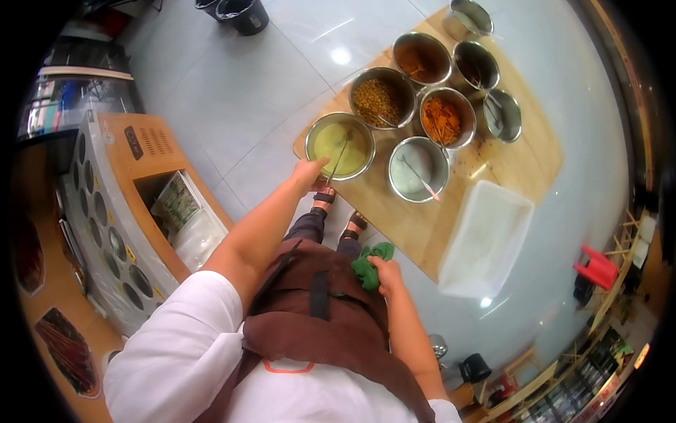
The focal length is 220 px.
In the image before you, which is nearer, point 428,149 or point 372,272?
point 372,272

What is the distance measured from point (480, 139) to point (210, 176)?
50.15 inches

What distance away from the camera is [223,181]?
1091mm

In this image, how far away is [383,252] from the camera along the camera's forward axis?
502 millimetres

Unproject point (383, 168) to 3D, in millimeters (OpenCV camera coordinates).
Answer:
(122, -117, 579)

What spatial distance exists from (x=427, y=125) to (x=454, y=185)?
19.6cm

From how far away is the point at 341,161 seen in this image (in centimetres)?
57.2

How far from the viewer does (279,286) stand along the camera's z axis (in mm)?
412

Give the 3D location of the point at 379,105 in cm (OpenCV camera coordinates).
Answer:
(10.5, -27.0, 50.7)

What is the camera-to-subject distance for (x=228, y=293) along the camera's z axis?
8.26 inches

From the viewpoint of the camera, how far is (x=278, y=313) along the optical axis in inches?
9.17

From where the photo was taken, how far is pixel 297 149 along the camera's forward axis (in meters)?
0.57

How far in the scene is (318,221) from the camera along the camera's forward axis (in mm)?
1014

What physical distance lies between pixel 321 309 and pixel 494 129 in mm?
683

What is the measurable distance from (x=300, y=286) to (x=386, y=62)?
0.61 meters

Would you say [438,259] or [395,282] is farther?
[438,259]

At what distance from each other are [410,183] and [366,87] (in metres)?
0.28

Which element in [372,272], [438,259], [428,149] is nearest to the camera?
[372,272]

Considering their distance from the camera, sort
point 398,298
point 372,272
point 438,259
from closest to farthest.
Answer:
point 398,298, point 372,272, point 438,259

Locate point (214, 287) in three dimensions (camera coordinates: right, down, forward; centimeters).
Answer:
(-13.2, 8.1, 19.7)

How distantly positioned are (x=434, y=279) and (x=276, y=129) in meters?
0.97

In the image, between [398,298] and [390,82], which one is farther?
[390,82]

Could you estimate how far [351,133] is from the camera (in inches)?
21.66
